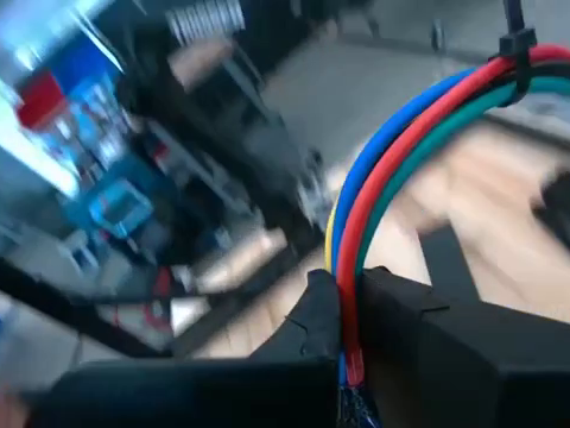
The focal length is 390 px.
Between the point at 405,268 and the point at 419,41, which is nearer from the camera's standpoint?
the point at 405,268

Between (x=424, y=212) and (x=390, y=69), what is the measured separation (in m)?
2.419

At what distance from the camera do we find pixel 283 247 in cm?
75.3

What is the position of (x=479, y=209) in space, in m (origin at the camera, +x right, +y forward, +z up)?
(0.278, 0.534, 0.006)

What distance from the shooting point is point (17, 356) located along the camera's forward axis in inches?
124.34

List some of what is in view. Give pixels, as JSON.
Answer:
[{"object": "black zip tie", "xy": [517, 54]}]

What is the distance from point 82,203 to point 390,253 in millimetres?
2494

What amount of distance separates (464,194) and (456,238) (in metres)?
0.083

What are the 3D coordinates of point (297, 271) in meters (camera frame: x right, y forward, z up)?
(0.024, 0.699, -0.104)

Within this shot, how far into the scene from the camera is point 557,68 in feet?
0.362

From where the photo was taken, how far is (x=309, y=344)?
0.064 metres

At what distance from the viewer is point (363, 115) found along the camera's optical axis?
249.4 cm

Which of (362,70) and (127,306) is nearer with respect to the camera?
(127,306)

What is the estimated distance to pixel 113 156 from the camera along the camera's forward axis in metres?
2.603

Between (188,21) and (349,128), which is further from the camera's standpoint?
(349,128)

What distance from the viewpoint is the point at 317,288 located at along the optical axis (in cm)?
9.0

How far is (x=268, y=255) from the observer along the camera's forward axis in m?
0.761

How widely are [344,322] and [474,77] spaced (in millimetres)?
75
